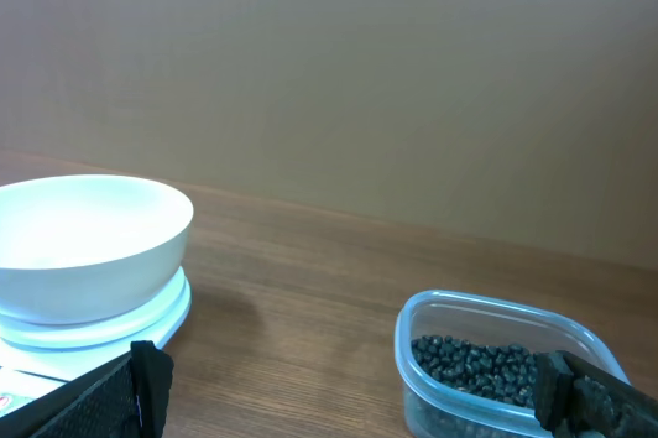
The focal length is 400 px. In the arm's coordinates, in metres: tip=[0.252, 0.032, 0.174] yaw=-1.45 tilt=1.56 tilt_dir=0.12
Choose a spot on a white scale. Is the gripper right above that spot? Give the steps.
White scale: at (56, 352)
Going straight down, the gripper lands: below the image
Offset right in the image ≈ -0.194 m
Offset up in the image ≈ 0.148 m
Image right, in the arm's axes = (cos(yaw), sin(yaw)) = (cos(-1.45), sin(-1.45)) = (0.121, -0.993)
Image up, in the arm's axes = (-sin(yaw), cos(yaw)) = (0.993, 0.121)
Move = offset right × image right + offset up × image up = -0.194 × (0.121, -0.993) + 0.148 × (0.993, 0.121) = (0.123, 0.211) m
Target = tip + move = (0.252, 0.032) + (0.123, 0.211) = (0.375, 0.243) m
Distance to move = √(0.123² + 0.211²) = 0.244 m
Lined up (within 0.02 m)? 0.244 ≥ 0.02, so no
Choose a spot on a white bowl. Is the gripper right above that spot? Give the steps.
White bowl: at (76, 239)
Going straight down, the gripper lands: below the image
Offset right in the image ≈ -0.247 m
Offset up in the image ≈ 0.264 m
Image right, in the arm's axes = (cos(yaw), sin(yaw)) = (cos(-1.45), sin(-1.45)) = (0.121, -0.993)
Image up, in the arm's axes = (-sin(yaw), cos(yaw)) = (0.993, 0.121)
Move = offset right × image right + offset up × image up = -0.247 × (0.121, -0.993) + 0.264 × (0.993, 0.121) = (0.232, 0.277) m
Target = tip + move = (0.252, 0.032) + (0.232, 0.277) = (0.484, 0.309) m
Distance to move = √(0.232² + 0.277²) = 0.361 m
Lined up (within 0.02 m)? 0.361 ≥ 0.02, so no
